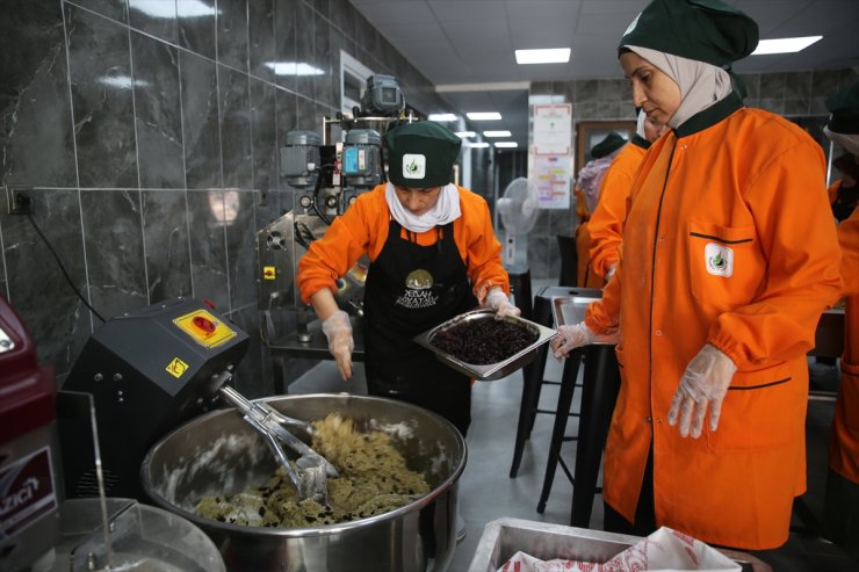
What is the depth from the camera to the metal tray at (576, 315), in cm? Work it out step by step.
Opposite edges: (551, 311), (617, 338)
Physical size across the view ≈ 28.4 cm
Apparent size = √((617 - 551)² + (338 - 311)²) = 71 px
Focal length ≈ 550 px
Depth = focal length · physical size / apparent size = 550 · 28.4 / 71 = 220.0 cm
